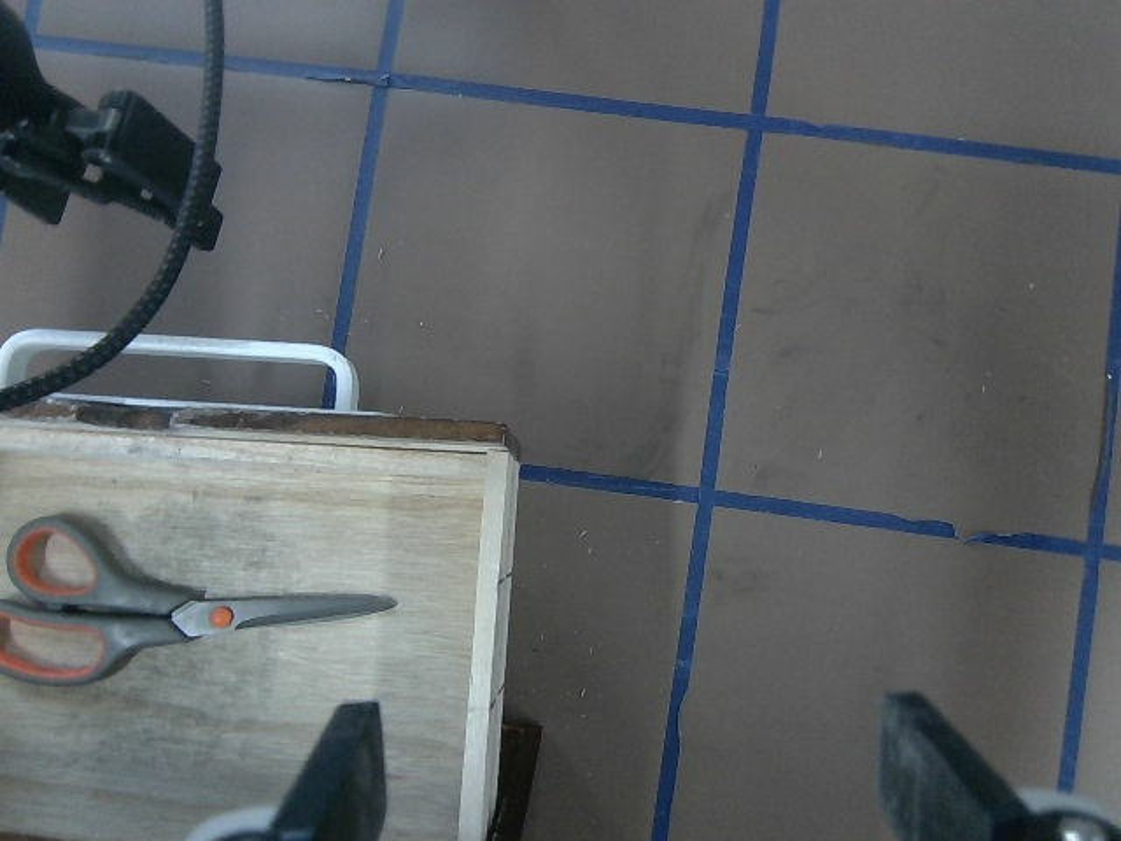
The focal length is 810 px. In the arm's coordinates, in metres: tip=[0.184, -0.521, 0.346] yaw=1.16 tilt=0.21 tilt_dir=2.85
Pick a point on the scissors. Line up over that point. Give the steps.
Scissors: pixel (160, 605)
Where the gripper would land: (605, 574)
Offset right in the image ≈ -0.214 m
Offset up in the image ≈ 0.000 m
Image right, in the arm's axes = (cos(yaw), sin(yaw)) = (cos(1.16), sin(1.16)) = (0.399, 0.917)
Image up, in the arm's axes = (-sin(yaw), cos(yaw)) = (-0.917, 0.399)
Move = offset right · image right + offset up · image up = -0.214 · (0.399, 0.917) + 0.000 · (-0.917, 0.399) = (-0.085, -0.196) m
Target = tip + move = (0.184, -0.521) + (-0.085, -0.196) = (0.099, -0.717) m
Length of the move = √((-0.085)² + (-0.196)²) = 0.214 m
Lined up before moving (within 0.02 m)? 0.214 ≥ 0.02, so no
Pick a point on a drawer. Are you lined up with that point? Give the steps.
Drawer: pixel (352, 528)
Where the gripper would land: (605, 574)
Offset right in the image ≈ -0.123 m
Offset up in the image ≈ 0.035 m
Image right, in the arm's axes = (cos(yaw), sin(yaw)) = (cos(1.16), sin(1.16)) = (0.399, 0.917)
Image up, in the arm's axes = (-sin(yaw), cos(yaw)) = (-0.917, 0.399)
Move = offset right · image right + offset up · image up = -0.123 · (0.399, 0.917) + 0.035 · (-0.917, 0.399) = (-0.081, -0.099) m
Target = tip + move = (0.184, -0.521) + (-0.081, -0.099) = (0.103, -0.620) m
Length of the move = √((-0.081)² + (-0.099)²) = 0.128 m
Lined up (within 0.02 m)? 0.128 ≥ 0.02, so no
